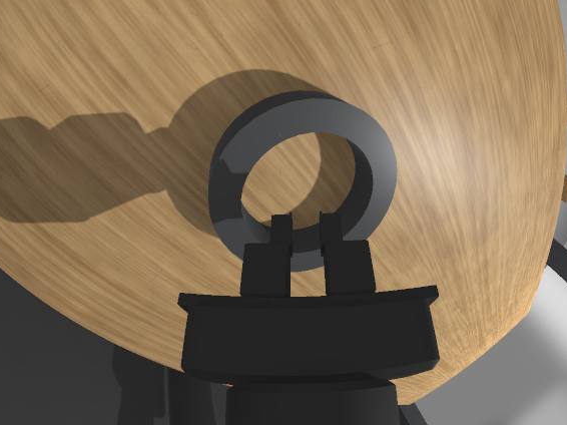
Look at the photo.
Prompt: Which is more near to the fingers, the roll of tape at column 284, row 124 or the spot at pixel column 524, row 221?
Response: The roll of tape at column 284, row 124.

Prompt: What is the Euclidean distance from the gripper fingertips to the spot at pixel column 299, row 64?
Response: 8.1 centimetres.

